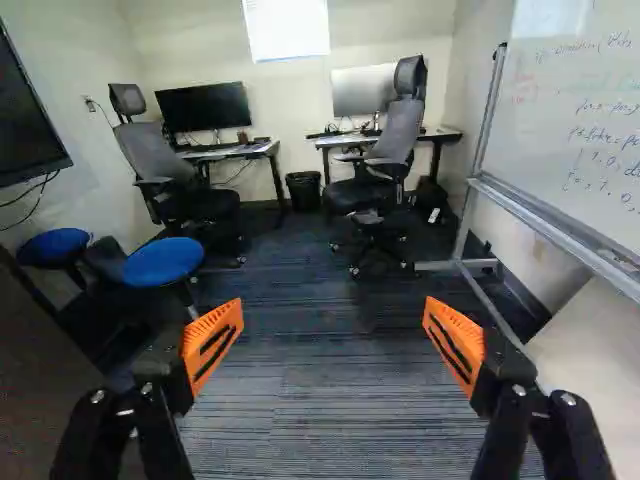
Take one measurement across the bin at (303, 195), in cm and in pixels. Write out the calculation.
Real span ~ 42.4 cm
Opposite edges: (303, 172), (303, 212)
Span in the image = 212 - 172 = 40 px
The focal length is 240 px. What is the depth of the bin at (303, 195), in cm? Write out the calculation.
Depth = focal length * real span / span in the image = 240 * 42.4 / 40 = 254.4 cm
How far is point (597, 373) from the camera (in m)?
0.771
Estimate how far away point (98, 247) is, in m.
1.705
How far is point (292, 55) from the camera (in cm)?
209.7
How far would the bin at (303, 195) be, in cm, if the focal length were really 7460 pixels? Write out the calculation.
Depth = focal length * real span / span in the image = 7460 * 42.4 / 40 = 7907.6 cm
